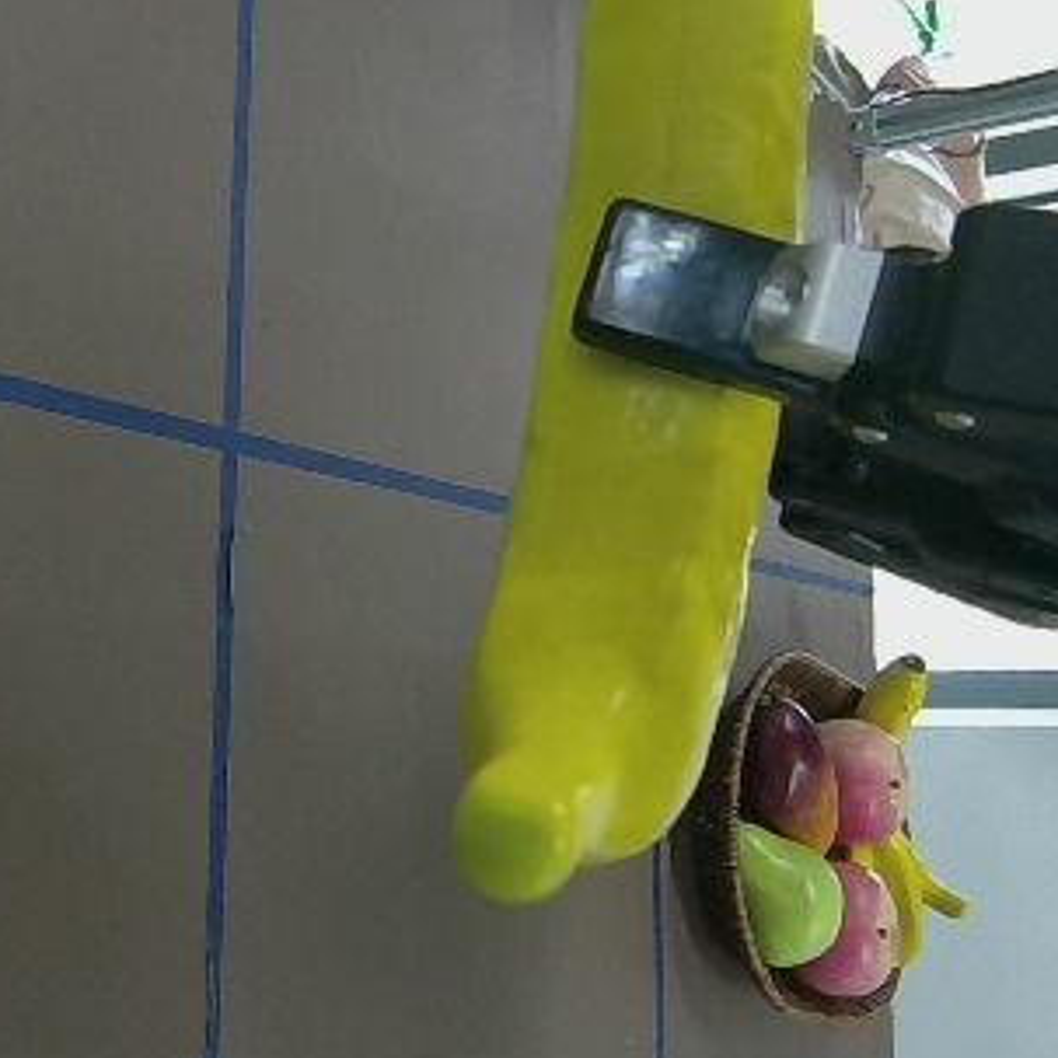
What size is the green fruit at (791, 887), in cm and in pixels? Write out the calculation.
Actual span ≈ 7.1 cm
Edge pixels: (787, 838), (798, 960)
Span in pixels = √((798 - 787)² + (960 - 838)²) = 122 px
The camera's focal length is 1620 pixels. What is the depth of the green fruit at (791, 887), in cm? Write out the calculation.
Depth = focal length × actual span / span in pixels = 1620 × 7.1 / 122 = 94.3 cm
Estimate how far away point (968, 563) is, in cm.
26.6
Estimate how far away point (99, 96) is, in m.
0.65
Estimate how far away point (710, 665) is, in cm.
23.1
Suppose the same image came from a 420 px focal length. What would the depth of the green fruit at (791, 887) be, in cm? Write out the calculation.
Depth = focal length × actual span / span in pixels = 420 × 7.1 / 122 = 24.4 cm
